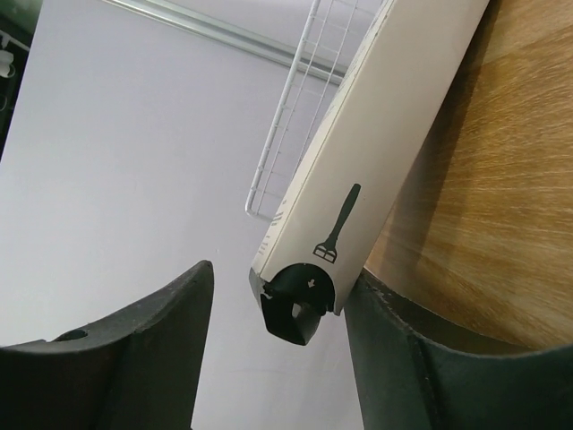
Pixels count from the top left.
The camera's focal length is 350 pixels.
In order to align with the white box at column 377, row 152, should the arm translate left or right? right
